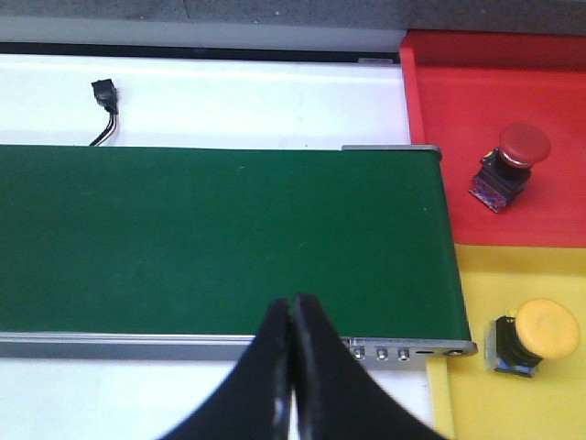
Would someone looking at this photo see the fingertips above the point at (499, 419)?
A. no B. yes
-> B.
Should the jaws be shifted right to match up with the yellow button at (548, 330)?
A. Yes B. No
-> A.
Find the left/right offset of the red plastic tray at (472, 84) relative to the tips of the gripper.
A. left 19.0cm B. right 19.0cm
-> B.
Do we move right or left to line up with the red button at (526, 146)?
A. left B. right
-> B.
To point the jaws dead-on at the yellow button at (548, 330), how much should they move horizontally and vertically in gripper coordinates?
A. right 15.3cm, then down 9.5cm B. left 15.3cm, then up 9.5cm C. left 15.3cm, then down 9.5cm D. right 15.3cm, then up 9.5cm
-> A.
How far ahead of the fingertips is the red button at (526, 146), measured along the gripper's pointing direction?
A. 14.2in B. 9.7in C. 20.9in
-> B.
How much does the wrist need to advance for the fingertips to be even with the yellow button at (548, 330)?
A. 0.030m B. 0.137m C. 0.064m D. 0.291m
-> B.
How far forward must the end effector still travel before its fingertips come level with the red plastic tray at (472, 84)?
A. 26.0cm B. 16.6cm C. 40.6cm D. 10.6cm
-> C.
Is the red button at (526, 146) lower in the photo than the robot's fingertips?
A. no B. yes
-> A.
